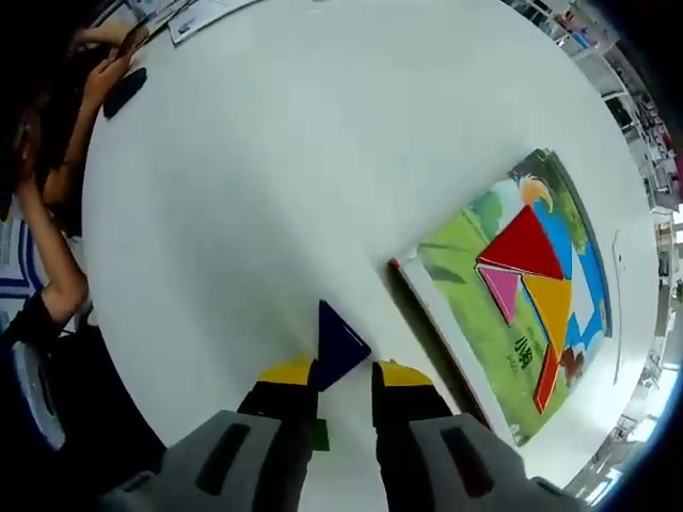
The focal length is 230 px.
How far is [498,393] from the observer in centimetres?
9.6

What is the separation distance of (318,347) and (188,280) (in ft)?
0.324

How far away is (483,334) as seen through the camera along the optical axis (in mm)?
101

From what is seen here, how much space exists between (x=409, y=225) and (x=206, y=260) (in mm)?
130

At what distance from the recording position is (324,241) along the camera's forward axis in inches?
5.06

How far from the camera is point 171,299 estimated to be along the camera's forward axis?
4.97 inches

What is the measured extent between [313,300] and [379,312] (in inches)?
1.51

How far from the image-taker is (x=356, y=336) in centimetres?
12.4

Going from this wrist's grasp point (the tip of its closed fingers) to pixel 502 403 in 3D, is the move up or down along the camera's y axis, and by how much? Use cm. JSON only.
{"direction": "down", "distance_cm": 3.9}

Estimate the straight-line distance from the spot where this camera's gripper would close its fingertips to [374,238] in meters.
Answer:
0.067

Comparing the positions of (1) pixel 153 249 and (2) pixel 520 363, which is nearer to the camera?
(2) pixel 520 363

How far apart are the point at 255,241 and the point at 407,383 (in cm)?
11.4

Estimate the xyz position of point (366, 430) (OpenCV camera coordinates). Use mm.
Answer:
(15, 117, 120)

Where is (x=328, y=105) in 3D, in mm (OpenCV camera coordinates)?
(-12, -110, 135)

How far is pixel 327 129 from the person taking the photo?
0.439 ft

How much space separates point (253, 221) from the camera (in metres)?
0.130

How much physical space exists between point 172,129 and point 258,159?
0.114m

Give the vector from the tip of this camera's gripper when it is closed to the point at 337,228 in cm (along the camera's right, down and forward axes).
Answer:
(-1.5, -7.2, 0.1)

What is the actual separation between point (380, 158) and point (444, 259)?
7.4 cm

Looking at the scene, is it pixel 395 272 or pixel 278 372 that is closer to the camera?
pixel 278 372

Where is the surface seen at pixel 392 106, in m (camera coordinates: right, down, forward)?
(0.035, -0.110, 0.135)

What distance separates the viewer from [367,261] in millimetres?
128

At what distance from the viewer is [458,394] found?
0.120 meters

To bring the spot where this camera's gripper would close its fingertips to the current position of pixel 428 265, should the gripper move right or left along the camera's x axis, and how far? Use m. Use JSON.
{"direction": "right", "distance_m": 0.030}

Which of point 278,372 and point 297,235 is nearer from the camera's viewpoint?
point 278,372
